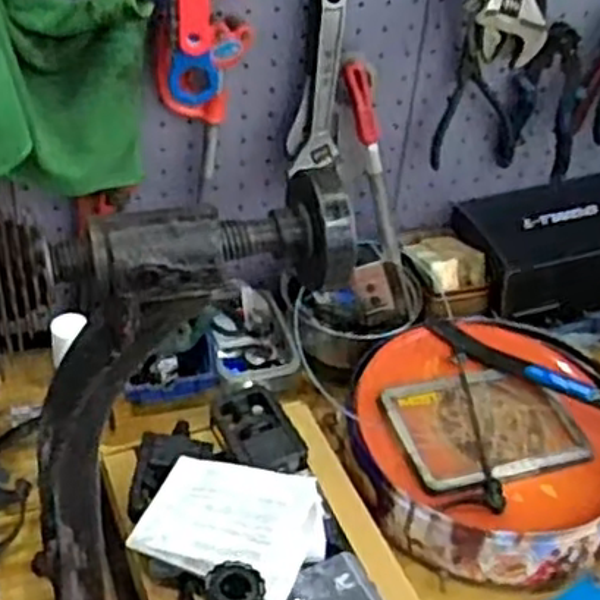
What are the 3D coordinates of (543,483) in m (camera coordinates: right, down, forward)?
(0.235, 0.177, 0.900)

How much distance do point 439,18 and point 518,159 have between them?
0.745 ft

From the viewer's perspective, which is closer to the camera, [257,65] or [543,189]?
[257,65]

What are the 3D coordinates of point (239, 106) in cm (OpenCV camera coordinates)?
(-6.5, -21.0, 95.9)

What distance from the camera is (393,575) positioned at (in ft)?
2.661

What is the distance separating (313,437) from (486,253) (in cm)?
33.9

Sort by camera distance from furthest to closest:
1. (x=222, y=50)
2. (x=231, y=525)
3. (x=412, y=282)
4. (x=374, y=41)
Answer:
(x=412, y=282)
(x=374, y=41)
(x=222, y=50)
(x=231, y=525)

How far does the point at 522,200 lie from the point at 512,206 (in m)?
0.014

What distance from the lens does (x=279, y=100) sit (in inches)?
37.95

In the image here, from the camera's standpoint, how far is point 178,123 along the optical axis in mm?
950

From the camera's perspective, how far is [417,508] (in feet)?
2.827

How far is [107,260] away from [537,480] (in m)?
0.634

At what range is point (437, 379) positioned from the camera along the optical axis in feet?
3.160

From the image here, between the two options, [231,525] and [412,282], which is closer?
[231,525]

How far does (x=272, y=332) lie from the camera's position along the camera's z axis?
1091 mm

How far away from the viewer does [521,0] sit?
2.869ft

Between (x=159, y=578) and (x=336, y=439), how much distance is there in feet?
0.966

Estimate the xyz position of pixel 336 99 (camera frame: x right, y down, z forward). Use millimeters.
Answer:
(38, -212, 941)

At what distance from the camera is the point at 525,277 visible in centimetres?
112.6

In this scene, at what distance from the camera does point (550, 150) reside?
1095 millimetres

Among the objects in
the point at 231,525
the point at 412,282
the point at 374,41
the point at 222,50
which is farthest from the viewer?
the point at 412,282

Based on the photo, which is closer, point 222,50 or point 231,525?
point 231,525

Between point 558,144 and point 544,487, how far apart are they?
15.64 inches
